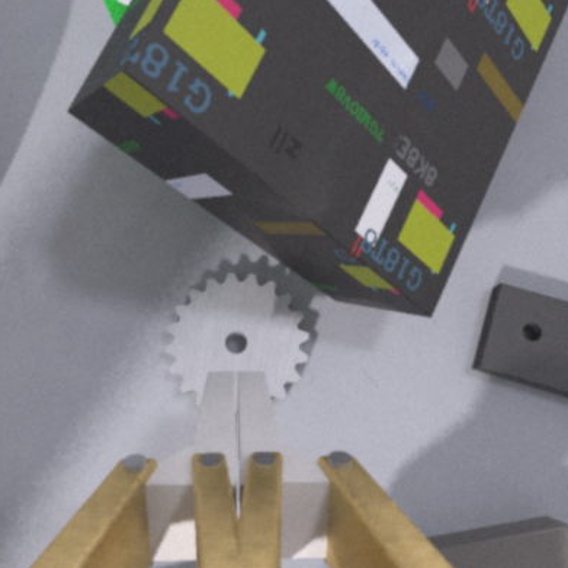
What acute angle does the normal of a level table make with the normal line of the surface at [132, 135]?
90°.
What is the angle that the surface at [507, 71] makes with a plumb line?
48°.
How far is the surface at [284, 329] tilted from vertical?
90°.
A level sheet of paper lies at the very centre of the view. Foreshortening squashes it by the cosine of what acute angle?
14°.
